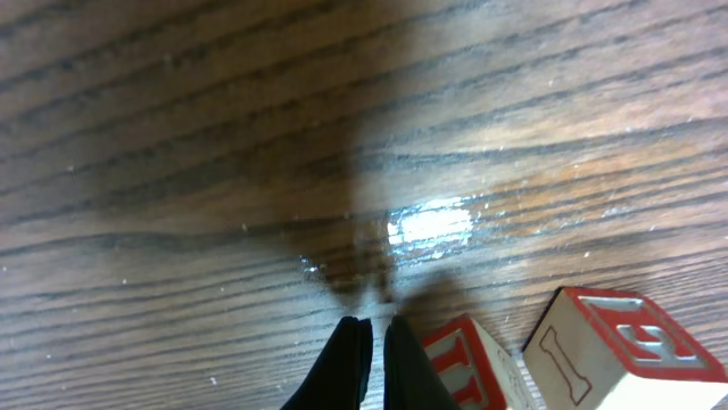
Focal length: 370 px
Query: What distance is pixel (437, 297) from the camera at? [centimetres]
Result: 10.5 cm
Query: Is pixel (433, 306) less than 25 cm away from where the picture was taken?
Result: yes
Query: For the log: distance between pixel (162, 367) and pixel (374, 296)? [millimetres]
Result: 67 mm
